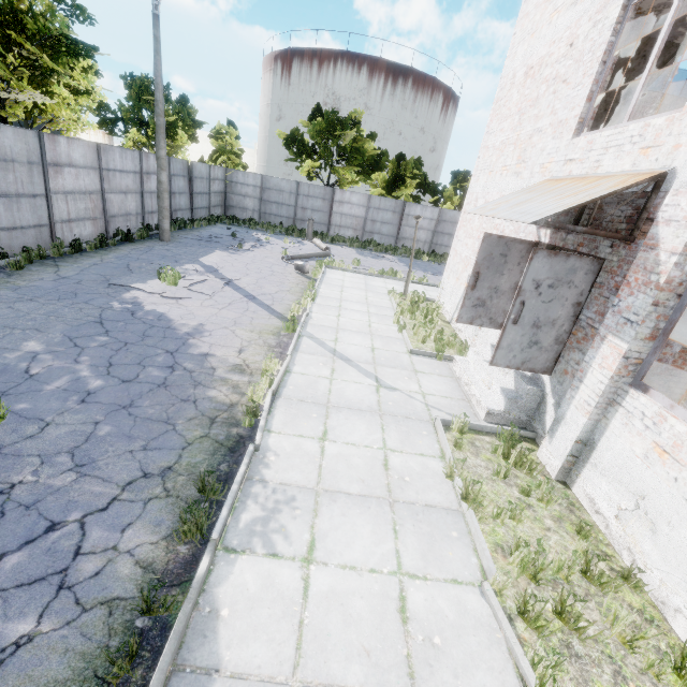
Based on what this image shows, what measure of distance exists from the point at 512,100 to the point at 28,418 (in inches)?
539

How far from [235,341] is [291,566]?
18.1ft

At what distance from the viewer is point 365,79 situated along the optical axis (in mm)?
75562

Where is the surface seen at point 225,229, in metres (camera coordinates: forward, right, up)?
(23.11, -7.91, 7.69)

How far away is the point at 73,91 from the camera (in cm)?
1836

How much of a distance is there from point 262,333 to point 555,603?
7443 millimetres

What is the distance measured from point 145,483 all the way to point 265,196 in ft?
90.3

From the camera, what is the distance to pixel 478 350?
28.6ft

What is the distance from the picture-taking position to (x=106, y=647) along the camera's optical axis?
110 inches

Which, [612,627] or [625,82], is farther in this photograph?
[625,82]

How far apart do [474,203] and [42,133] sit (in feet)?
46.7

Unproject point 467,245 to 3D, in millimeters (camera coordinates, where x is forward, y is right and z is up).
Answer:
(11945, 4312, 3416)

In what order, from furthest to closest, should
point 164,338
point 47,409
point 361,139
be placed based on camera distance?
point 361,139, point 164,338, point 47,409

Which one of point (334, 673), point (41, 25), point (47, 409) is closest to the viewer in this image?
point (334, 673)

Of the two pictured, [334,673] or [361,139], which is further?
[361,139]

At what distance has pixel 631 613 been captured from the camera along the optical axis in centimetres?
380

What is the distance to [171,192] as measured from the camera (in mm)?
19516

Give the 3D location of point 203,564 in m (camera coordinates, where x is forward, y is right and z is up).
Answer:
(3.37, -1.37, -2.16)

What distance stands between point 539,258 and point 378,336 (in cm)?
510

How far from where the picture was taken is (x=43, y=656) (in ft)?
8.82

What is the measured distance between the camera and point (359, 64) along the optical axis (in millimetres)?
74500

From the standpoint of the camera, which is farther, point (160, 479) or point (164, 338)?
point (164, 338)

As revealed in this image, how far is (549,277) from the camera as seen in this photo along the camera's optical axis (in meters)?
5.71
